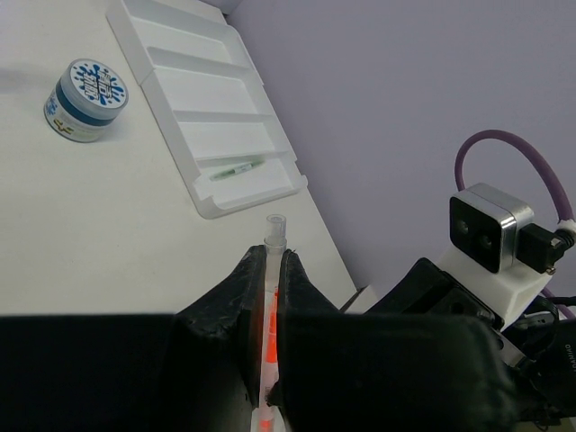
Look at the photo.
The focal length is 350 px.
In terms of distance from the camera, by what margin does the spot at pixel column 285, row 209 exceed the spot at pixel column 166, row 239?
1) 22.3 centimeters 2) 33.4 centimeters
1) 22.3 centimeters
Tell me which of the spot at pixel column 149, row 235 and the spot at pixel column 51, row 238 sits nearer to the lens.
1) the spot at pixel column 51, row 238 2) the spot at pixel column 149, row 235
1) the spot at pixel column 51, row 238
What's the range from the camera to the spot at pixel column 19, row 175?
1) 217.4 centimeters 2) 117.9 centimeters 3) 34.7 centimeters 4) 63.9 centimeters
3) 34.7 centimeters
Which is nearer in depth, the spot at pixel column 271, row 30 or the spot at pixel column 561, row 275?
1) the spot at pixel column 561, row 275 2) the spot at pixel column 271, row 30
1) the spot at pixel column 561, row 275
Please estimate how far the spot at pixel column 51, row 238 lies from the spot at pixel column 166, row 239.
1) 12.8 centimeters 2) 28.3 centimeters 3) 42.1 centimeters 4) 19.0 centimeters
1) 12.8 centimeters
